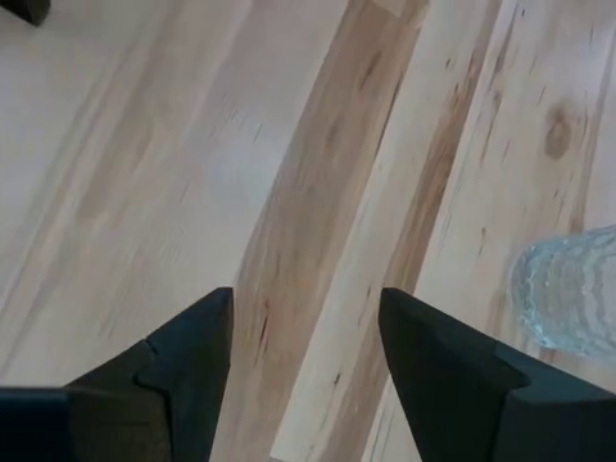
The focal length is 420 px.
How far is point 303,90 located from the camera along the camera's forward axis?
0.669 feet

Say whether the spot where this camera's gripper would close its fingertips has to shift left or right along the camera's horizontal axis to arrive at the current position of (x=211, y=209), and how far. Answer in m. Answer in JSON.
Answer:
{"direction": "left", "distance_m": 0.044}

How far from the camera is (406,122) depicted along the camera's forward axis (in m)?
0.225

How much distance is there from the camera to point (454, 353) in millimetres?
73

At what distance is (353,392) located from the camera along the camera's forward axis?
0.641ft

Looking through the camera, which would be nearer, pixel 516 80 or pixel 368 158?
pixel 368 158

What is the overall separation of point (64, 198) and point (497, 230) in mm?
218

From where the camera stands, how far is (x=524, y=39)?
10.47 inches

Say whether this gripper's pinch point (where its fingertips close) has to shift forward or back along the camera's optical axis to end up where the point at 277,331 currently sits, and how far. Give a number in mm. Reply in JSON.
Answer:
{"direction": "forward", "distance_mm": 75}

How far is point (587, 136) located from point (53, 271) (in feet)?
1.017

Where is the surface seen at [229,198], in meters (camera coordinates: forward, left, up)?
(0.184, 0.036, 0.015)

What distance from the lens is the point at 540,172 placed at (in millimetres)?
257

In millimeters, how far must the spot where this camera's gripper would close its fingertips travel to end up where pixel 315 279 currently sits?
85

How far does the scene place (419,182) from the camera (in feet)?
0.732

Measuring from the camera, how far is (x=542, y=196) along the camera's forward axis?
0.255m

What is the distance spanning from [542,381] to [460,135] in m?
0.196

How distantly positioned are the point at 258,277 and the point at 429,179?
10.7 centimetres

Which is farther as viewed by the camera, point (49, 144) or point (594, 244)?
point (594, 244)

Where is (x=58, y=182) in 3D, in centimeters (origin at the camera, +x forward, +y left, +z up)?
(15.8, 10.0, 1.9)

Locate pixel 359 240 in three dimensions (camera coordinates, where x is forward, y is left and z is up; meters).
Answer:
(0.206, -0.025, -0.005)

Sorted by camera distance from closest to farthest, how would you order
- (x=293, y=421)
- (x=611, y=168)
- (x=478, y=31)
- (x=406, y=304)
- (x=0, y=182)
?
(x=406, y=304)
(x=0, y=182)
(x=293, y=421)
(x=478, y=31)
(x=611, y=168)

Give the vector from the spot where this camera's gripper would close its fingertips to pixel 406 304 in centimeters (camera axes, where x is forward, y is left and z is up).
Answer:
(-1.5, -2.1, 0.4)

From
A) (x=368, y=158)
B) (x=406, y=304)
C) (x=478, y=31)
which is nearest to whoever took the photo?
(x=406, y=304)

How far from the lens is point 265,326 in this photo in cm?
18.3

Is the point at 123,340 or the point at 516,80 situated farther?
the point at 516,80

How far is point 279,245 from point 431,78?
129 mm

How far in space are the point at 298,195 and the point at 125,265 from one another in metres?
0.083
